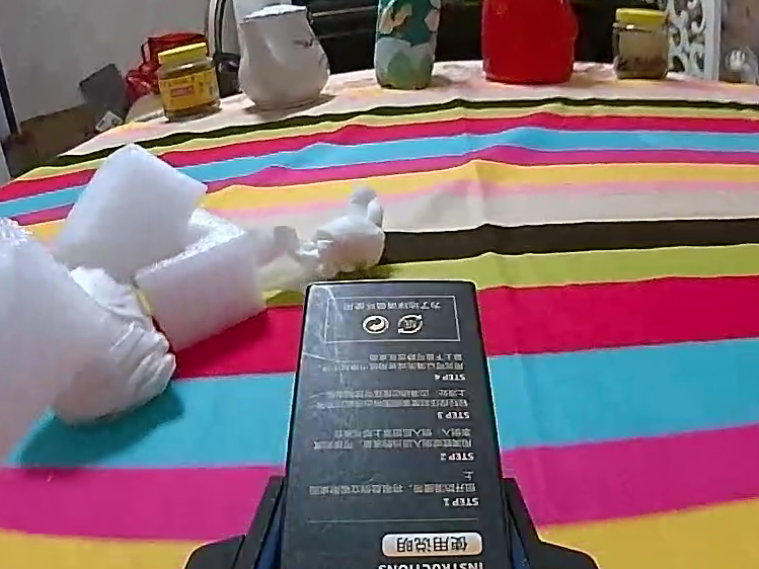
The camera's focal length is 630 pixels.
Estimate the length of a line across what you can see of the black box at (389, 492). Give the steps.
Real size: about 3.7 cm
Opposite edges: (285, 492), (502, 492)
Size in pixels = 502 - 285 = 217 px
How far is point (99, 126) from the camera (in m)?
3.66
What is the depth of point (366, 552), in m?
0.10
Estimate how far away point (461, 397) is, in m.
0.12
